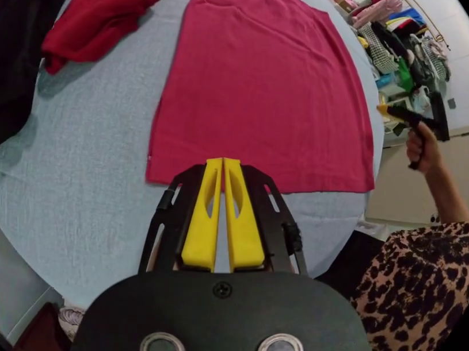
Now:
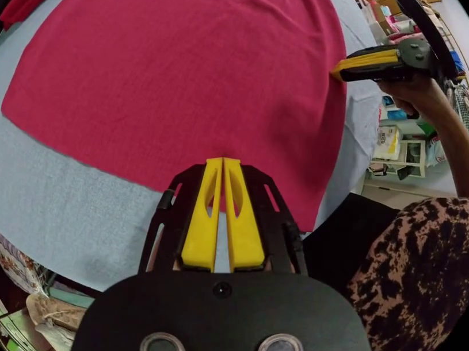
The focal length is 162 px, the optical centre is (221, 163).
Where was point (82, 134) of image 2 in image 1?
[283, 174]
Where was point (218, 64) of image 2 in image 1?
[325, 110]
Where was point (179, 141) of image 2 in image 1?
[327, 160]
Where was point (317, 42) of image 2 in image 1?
[347, 74]
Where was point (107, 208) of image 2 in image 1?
[305, 215]
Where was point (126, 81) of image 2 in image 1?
[296, 132]
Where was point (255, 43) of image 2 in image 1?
[330, 90]
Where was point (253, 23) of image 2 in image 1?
[324, 75]
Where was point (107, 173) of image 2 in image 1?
[303, 193]
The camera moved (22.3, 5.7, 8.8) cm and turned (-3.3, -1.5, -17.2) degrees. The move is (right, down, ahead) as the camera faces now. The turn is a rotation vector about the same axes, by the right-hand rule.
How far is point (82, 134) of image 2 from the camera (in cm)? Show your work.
Same point in image 1: (283, 174)
Lens distortion: too large to triangulate
Depth ≈ 12.5 cm
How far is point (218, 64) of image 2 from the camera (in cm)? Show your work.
Same point in image 1: (325, 110)
Lens distortion: too large to triangulate
Depth ≈ 15.7 cm
